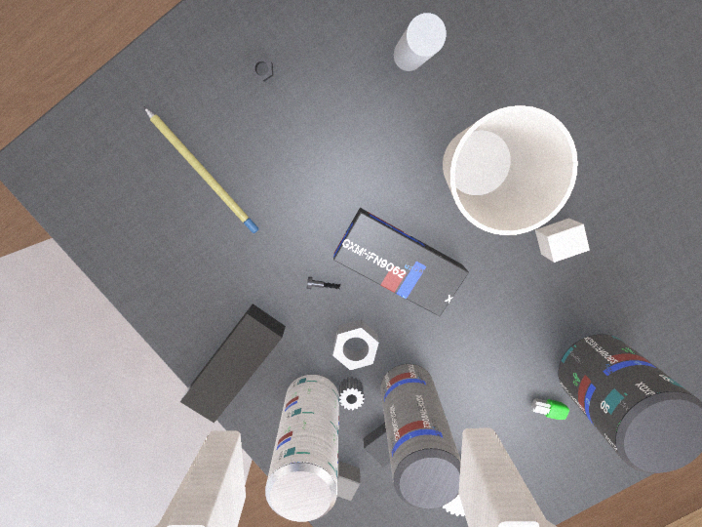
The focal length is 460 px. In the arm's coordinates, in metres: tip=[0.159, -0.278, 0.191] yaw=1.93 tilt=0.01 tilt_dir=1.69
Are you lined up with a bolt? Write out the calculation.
Bolt: pixel (321, 284)
Spot straight below the gripper: (347, 242)
Gap right in the image ~ -0.025 m
Gap up in the image ~ -0.044 m
Image right, in the arm's axes = (cos(yaw), sin(yaw)) = (cos(1.93), sin(1.93)) = (-0.352, 0.936)
Image up, in the arm's axes = (-sin(yaw), cos(yaw)) = (-0.936, -0.352)
Move = gap right * image right + gap up * image up = -0.025 * (-0.352, 0.936) + (-0.044) * (-0.936, -0.352) = (0.050, -0.008) m
New position = tip + move = (0.159, -0.278) + (0.050, -0.008) = (0.209, -0.286) m
Length of the move = sqrt(0.050**2 + (-0.008)**2) = 0.051 m
Lined up (within 0.02 m)? 0.051 >= 0.02, so no
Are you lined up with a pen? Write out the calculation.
Pen: pixel (201, 171)
Spot straight below the gripper: (347, 242)
Gap right in the image ~ -0.124 m
Gap up in the image ~ 0.059 m
Image right, in the arm's axes = (cos(yaw), sin(yaw)) = (cos(1.93), sin(1.93)) = (-0.352, 0.936)
Image up, in the arm's axes = (-sin(yaw), cos(yaw)) = (-0.936, -0.352)
Move = gap right * image right + gap up * image up = -0.124 * (-0.352, 0.936) + 0.059 * (-0.936, -0.352) = (-0.012, -0.137) m
New position = tip + move = (0.159, -0.278) + (-0.012, -0.137) = (0.147, -0.415) m
Length of the move = sqrt((-0.012)**2 + (-0.137)**2) = 0.138 m
Lined up (within 0.02 m)? 0.138 >= 0.02, so no
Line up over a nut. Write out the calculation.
Nut: pixel (358, 355)
Spot straight below the gripper: (347, 242)
Gap right in the image ~ 0.009 m
Gap up in the image ~ -0.116 m
Image right, in the arm's axes = (cos(yaw), sin(yaw)) = (cos(1.93), sin(1.93)) = (-0.352, 0.936)
Image up, in the arm's axes = (-sin(yaw), cos(yaw)) = (-0.936, -0.352)
Move = gap right * image right + gap up * image up = 0.009 * (-0.352, 0.936) + (-0.116) * (-0.936, -0.352) = (0.105, 0.049) m
New position = tip + move = (0.159, -0.278) + (0.105, 0.049) = (0.264, -0.229) m
Length of the move = sqrt(0.105**2 + 0.049**2) = 0.116 m
Already lined up (within 0.02 m)? 0.116 >= 0.02, so no
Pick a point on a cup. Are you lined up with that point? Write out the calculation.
Cup: pixel (511, 170)
Spot straight below the gripper: (347, 242)
Gap right in the image ~ 0.142 m
Gap up in the image ~ 0.058 m
Image right, in the arm's axes = (cos(yaw), sin(yaw)) = (cos(1.93), sin(1.93)) = (-0.352, 0.936)
Image up, in the arm's axes = (-sin(yaw), cos(yaw)) = (-0.936, -0.352)
Move = gap right * image right + gap up * image up = 0.142 * (-0.352, 0.936) + 0.058 * (-0.936, -0.352) = (-0.104, 0.112) m
New position = tip + move = (0.159, -0.278) + (-0.104, 0.112) = (0.055, -0.166) m
Length of the move = sqrt((-0.104)**2 + 0.112**2) = 0.153 m
Lined up (within 0.02 m)? 0.153 >= 0.02, so no
